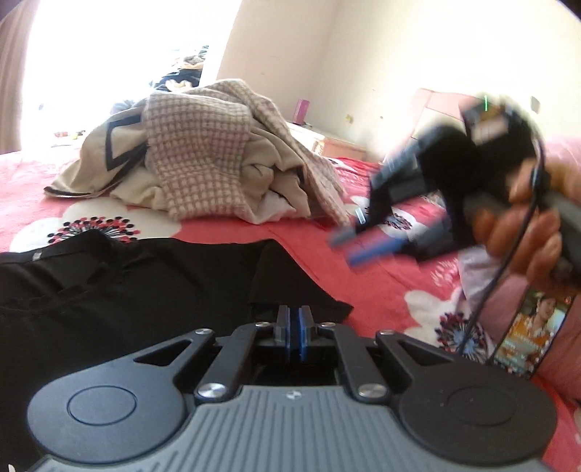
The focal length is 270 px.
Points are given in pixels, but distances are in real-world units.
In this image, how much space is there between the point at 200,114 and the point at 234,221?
16.6 centimetres

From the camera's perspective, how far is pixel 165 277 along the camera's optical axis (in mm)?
234

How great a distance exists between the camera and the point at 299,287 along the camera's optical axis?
27.9 centimetres

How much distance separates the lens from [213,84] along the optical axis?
1.377ft

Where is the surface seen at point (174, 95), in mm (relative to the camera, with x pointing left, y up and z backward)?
(176, 221, -326)

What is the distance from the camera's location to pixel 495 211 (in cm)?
14.4

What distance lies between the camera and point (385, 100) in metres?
1.363

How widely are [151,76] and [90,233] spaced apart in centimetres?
220.1

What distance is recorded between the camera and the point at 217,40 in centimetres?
129.8

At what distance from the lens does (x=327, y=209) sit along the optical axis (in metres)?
0.458

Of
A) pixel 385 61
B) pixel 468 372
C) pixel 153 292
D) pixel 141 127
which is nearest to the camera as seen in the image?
pixel 468 372

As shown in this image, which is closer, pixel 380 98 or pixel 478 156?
pixel 478 156

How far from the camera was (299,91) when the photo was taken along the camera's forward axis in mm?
1669

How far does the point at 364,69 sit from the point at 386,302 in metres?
1.636

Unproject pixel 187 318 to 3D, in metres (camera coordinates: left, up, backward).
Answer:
(0.087, -0.058, -0.203)

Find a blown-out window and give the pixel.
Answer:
(109, 55)

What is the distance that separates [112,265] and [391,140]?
1.495m

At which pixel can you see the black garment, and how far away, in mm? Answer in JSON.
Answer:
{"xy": [145, 283], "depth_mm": 218}

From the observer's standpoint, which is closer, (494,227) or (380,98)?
(494,227)
